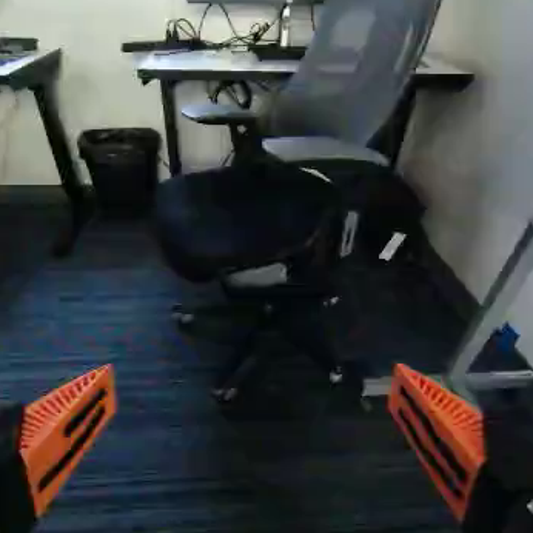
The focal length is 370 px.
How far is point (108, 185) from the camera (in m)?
1.878
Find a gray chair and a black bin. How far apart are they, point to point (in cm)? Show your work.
Gray chair: at (351, 54), depth: about 86.5 cm
Black bin: at (119, 170), depth: about 183.0 cm
Gap in the image plane: about 87.7 cm
Depth gap = 183.0 - 86.5 = 96.5 cm
Straight-line distance = sqrt(gap in the image plane^2 + depth gap^2) = sqrt(87.7^2 + 96.5^2) = 130.4 cm
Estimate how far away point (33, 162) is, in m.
2.017
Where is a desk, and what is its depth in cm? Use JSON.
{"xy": [188, 63], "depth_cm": 136.4}
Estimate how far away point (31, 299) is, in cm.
150.9
